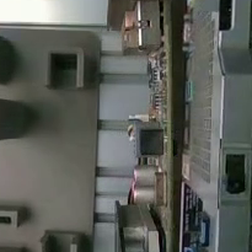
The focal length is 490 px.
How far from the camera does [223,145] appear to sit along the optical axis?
0.801ft

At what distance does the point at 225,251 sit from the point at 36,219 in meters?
0.212

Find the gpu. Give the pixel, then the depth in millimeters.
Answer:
[148,250], 142 millimeters

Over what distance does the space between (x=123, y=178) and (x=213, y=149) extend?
164 millimetres

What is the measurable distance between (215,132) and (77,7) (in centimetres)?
20.7

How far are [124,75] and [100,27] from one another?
0.149 ft

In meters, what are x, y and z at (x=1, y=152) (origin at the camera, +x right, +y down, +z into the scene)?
(-0.106, 0.023, 0.412)

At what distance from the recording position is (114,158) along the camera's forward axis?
1.364ft

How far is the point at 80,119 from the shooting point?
411mm

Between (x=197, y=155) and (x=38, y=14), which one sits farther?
(x=38, y=14)

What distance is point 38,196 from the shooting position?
412mm

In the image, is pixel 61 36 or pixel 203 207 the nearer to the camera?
pixel 203 207

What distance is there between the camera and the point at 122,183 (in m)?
0.416

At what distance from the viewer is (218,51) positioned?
0.257 meters

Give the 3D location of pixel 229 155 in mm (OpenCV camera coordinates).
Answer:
(52, 15, 244)

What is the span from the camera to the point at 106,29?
41.4cm

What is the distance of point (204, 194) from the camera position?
11.24 inches
